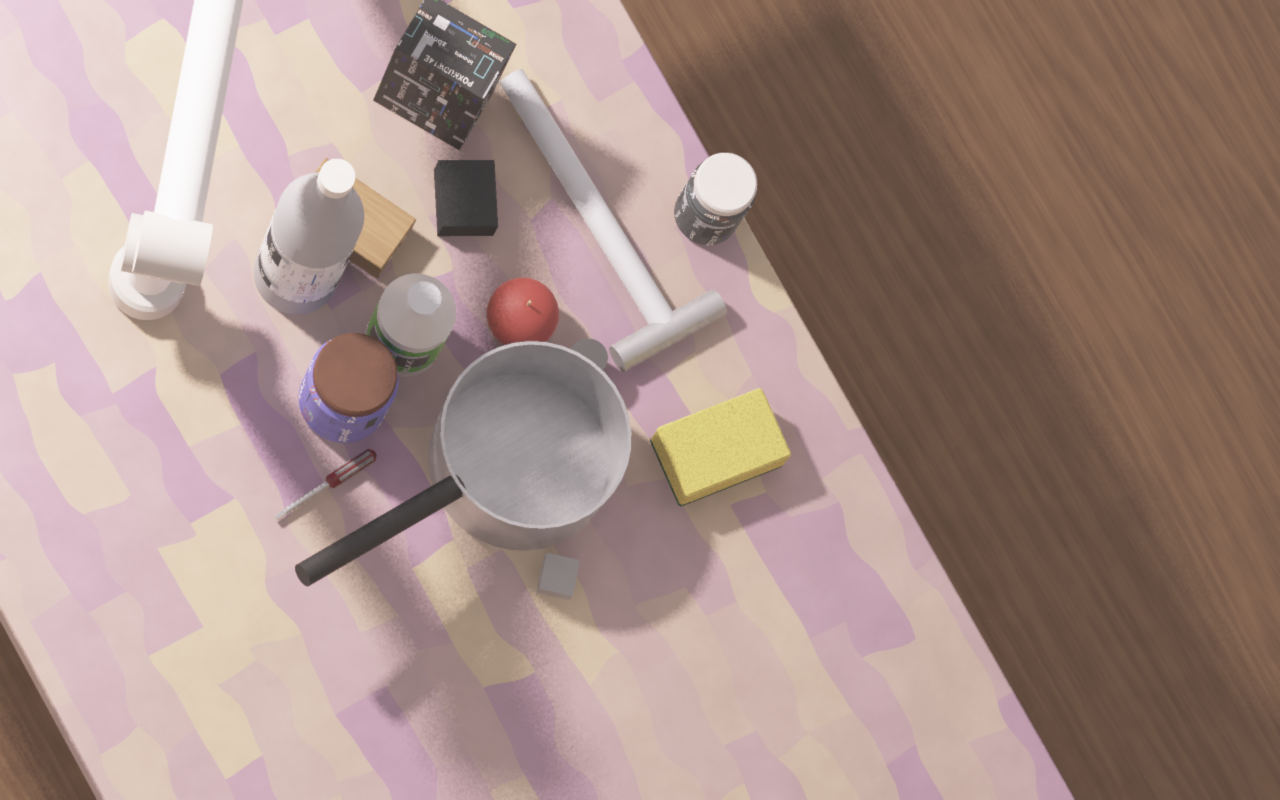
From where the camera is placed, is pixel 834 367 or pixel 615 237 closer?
pixel 615 237

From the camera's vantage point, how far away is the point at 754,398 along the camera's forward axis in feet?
16.940

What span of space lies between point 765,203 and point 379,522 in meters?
1.096

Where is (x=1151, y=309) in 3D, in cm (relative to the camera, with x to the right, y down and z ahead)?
(53.6, -9.5, 603.6)

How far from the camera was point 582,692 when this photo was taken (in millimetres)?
5108

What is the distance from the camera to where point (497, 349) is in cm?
507.6

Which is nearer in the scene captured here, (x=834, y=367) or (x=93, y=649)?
(x=93, y=649)

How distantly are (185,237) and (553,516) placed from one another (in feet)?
1.890

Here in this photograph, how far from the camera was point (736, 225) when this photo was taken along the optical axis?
5.192 meters

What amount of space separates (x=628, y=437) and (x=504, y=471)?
0.437 feet

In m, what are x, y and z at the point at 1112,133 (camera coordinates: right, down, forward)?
(0.498, -0.281, 6.079)

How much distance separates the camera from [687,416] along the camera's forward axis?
16.895 ft

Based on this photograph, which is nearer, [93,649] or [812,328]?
[93,649]

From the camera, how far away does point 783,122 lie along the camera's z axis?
19.742 ft

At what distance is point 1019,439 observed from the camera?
5.973 meters

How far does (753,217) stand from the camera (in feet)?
19.634

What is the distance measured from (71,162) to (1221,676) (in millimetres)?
1452
